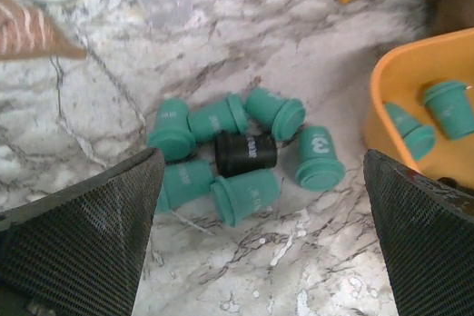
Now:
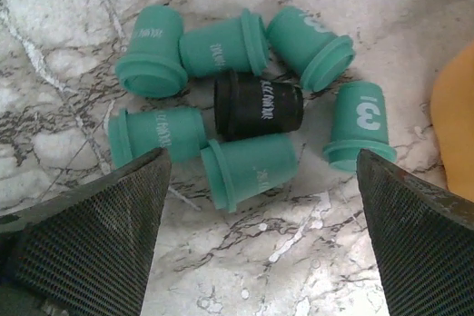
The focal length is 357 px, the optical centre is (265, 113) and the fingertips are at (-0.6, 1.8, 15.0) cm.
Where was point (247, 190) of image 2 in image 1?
[247, 207]
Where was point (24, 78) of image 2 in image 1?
[78, 161]
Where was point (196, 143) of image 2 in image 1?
[207, 182]
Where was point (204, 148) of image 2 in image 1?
[213, 183]
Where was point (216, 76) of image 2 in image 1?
[215, 137]
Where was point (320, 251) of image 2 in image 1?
[308, 252]
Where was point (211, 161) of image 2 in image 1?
[219, 188]
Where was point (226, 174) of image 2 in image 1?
[230, 193]
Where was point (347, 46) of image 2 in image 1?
[299, 104]
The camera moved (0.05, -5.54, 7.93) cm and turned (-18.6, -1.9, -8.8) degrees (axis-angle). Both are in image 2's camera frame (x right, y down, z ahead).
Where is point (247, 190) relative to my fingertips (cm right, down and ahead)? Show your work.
Same point in image 1: (247, 207)
Lens distortion: small
Corrected for the turn = (247, 207) rotated by (18.6, 1.9, 8.8) degrees = (254, 87)
Disparity in y = 87 − 190 = -103 px
Pixels from centre = 87 − 113 = -26 px
Depth = (focal length × move down − pixels from centre × move ahead) ÷ disparity = (357 × (-5.54) − (-26) × 7.93) ÷ (-103) = (-1977.78 − (-206.18)) ÷ (-103) = -1771.6 ÷ (-103) = 17.2 cm
Right of the camera = (x − centre x) × depth ÷ focal length = (247 − 265) × 17.2 ÷ 357 = -0.9 cm
Down from the camera = (y − centre y) × depth ÷ focal length = (190 − 113) × 17.2 ÷ 357 = 3.7 cm
From the fingertips = (right, down, depth) − fingertips = (-0.9, 3.7, 17.2) − (-0.6, 1.8, 15.0) = (-0.3, 1.9, 2.2) cm
Between the fingers? no
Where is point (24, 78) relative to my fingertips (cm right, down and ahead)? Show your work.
Same point in image 1: (78, 161)
Lens distortion: small
Corrected for the turn = (78, 161) rotated by (18.6, 1.9, 8.8) degrees = (93, 16)
Disparity in x = 93 − 24 = 69 px
Pixels from centre = 93 − 265 = -172 px
Depth = (focal length × move right − pixels from centre × move ahead) ÷ disparity = (357 × 0.05 − (-172) × 7.93) ÷ 69 = (17.85 − (-1363.96)) ÷ 69 = 1381.81 ÷ 69 = 20.0 cm
Right of the camera ≈ -13.7 cm
Down from the camera ≈ -2.0 cm
From the fingertips = (right, down, depth) − fingertips = (-13.7, -2.0, 20.0) − (-0.6, 1.8, 15.0) = (-13.1, -3.8, 5.0) cm
Between the fingers? no
